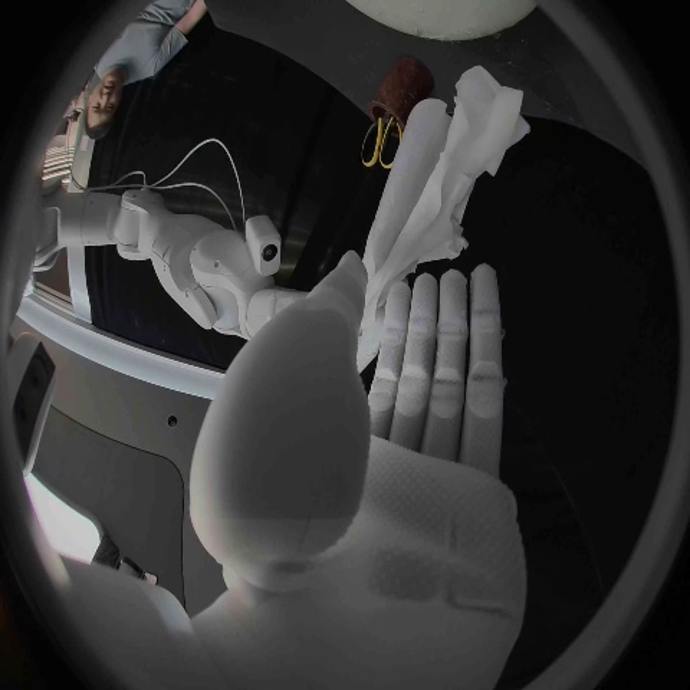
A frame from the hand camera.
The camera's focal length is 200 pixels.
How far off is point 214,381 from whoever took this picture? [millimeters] Roughly 1319 mm.
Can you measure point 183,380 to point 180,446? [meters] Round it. Roughly 0.43 m.
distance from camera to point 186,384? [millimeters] Roughly 1161 mm.
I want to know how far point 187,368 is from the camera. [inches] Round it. Roughly 49 in.
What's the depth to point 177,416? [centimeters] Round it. Roughly 100 cm.
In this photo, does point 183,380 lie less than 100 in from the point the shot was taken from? Yep.
